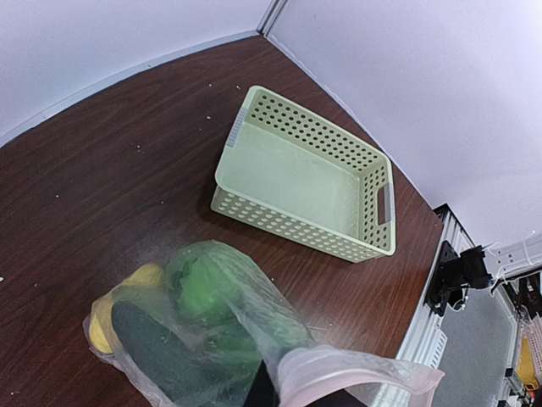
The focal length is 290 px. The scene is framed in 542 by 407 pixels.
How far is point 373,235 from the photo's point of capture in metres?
0.467

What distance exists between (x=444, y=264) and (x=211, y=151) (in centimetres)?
55.6

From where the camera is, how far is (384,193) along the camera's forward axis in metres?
0.484

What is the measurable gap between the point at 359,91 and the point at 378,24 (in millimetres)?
183

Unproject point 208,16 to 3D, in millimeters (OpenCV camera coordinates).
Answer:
(-148, -417, 499)

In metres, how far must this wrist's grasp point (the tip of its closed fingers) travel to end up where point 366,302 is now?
0.412

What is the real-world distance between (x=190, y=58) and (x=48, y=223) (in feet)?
1.367

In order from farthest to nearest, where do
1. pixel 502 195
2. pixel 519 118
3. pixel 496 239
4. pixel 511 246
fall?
pixel 496 239 > pixel 502 195 > pixel 519 118 > pixel 511 246

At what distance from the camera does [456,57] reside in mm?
471

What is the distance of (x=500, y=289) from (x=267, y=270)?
819mm

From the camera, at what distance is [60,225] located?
0.977ft

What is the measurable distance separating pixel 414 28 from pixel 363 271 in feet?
1.732

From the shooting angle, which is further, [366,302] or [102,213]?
[366,302]

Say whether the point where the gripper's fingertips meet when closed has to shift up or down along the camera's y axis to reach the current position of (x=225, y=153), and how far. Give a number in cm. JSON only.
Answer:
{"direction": "up", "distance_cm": 12.7}

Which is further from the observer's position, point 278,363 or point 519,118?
point 519,118

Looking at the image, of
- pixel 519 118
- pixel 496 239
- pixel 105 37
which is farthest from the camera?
pixel 496 239

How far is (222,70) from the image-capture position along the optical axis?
53.5 cm

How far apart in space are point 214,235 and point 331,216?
8.39 inches

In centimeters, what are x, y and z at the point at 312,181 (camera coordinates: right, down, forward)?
(6.2, -5.7, 51.2)

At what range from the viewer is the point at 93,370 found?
0.252 meters

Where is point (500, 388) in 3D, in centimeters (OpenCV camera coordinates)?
(65.5, 51.9, 55.1)

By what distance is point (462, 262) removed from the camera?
51.7cm

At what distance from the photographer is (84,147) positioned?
350 mm

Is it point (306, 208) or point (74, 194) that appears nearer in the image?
point (74, 194)

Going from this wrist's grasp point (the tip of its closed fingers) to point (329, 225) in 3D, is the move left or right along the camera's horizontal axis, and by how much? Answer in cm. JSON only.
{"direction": "right", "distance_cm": 8.9}

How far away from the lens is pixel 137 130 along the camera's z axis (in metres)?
0.401

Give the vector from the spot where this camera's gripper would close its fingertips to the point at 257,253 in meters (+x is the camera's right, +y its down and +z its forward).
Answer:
(-0.030, 0.007, 0.318)
